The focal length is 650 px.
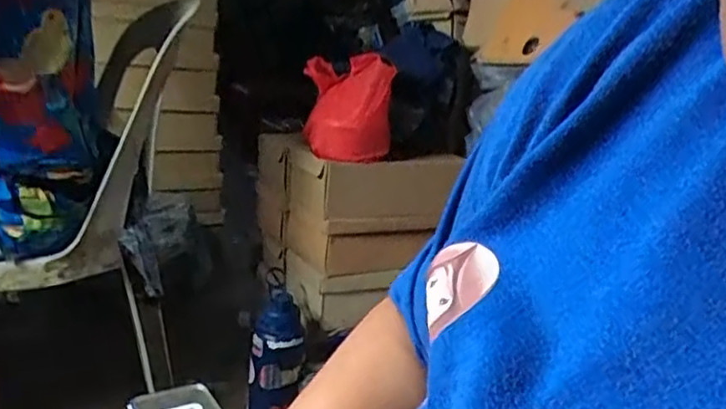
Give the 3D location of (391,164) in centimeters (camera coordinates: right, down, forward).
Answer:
(5.2, -7.4, 119.0)

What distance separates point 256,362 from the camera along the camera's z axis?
1.08m

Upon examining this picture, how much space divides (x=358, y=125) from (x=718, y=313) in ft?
3.15

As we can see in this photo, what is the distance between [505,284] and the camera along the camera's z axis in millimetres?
210

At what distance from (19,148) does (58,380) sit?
3.401 feet

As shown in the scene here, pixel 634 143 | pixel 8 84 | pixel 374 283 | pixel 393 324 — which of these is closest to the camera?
pixel 634 143

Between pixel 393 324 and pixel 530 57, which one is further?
pixel 530 57

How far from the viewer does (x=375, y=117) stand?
1120 mm

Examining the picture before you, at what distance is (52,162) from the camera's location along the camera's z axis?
882 millimetres

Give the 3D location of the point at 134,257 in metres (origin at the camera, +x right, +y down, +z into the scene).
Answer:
(-0.359, 0.082, 1.015)

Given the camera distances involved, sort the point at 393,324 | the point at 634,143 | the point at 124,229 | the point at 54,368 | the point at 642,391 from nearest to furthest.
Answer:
the point at 642,391
the point at 634,143
the point at 393,324
the point at 124,229
the point at 54,368

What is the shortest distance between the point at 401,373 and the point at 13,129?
72.6cm

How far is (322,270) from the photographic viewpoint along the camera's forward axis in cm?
120.9

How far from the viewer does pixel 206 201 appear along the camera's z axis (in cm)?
190.9

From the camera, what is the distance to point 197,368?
5.039ft

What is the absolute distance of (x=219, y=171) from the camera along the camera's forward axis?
75.51 inches

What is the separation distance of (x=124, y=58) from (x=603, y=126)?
1.27 metres

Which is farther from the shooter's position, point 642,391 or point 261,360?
point 261,360

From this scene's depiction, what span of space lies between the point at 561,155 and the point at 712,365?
0.258 ft

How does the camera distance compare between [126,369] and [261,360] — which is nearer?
[261,360]

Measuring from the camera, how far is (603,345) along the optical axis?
0.17 m

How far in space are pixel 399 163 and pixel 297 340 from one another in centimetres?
37.1

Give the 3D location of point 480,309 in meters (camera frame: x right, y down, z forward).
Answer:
(0.037, 0.033, 0.204)
